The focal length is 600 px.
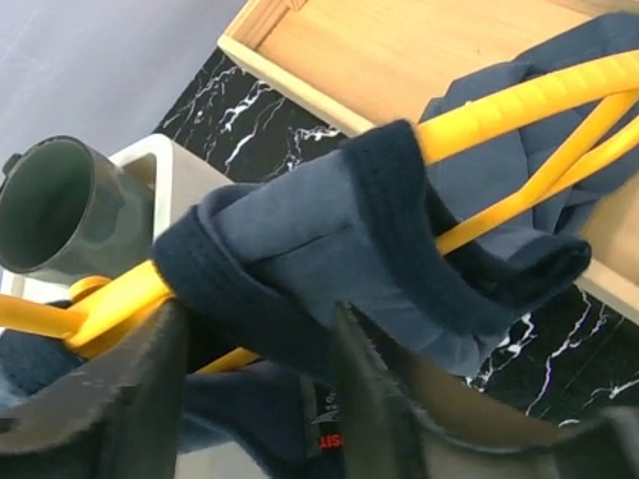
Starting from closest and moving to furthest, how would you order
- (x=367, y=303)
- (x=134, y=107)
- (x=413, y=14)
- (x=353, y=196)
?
(x=353, y=196), (x=367, y=303), (x=413, y=14), (x=134, y=107)

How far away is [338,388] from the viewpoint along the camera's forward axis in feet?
0.419

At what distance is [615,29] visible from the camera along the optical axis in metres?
0.529

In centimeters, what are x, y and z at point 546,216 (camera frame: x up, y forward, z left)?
(1.8, 47.4, -17.4)

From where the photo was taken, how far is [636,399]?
478 millimetres

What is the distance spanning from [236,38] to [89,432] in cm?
72.7

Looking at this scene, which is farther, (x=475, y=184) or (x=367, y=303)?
(x=475, y=184)

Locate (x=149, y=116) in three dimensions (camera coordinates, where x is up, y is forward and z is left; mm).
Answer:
(174, 819, 239)

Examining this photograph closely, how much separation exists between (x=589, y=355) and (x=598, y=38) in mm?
272

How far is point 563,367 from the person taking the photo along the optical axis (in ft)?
1.660

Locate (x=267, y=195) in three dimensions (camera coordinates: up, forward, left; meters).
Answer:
(0.010, 0.137, 0.012)

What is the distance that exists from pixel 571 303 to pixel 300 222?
44.4 centimetres

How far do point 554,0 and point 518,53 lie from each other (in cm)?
6.1

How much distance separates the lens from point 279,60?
0.742 metres

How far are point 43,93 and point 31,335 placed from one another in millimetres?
656

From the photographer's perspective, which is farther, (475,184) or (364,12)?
(364,12)

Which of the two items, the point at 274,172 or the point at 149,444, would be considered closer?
the point at 149,444

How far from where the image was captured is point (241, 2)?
820 millimetres

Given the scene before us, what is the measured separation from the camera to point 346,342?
117 mm

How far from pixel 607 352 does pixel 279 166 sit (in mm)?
384

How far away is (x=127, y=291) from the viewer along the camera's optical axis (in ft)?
0.445

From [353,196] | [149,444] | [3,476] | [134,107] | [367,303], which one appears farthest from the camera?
[134,107]

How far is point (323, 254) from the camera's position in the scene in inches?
5.52
